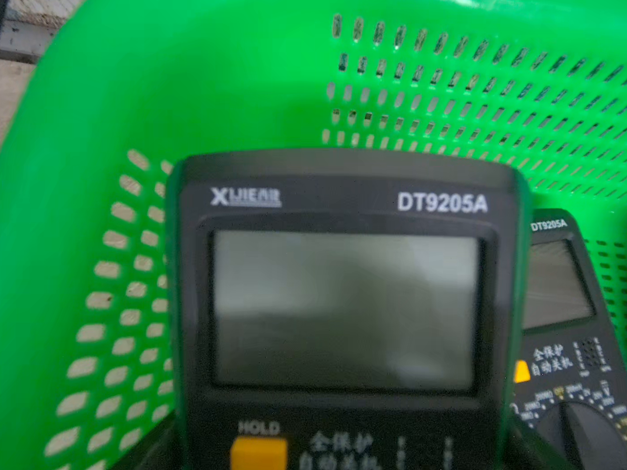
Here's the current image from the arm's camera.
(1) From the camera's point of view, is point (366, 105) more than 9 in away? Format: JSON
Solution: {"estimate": false}
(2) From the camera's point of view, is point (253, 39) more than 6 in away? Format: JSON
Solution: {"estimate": false}
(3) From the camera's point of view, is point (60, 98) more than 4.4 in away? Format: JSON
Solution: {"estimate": false}
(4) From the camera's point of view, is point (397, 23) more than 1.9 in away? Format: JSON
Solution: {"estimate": true}
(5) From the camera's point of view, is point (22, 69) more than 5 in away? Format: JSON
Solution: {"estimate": true}
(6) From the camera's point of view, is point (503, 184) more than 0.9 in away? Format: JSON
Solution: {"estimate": true}
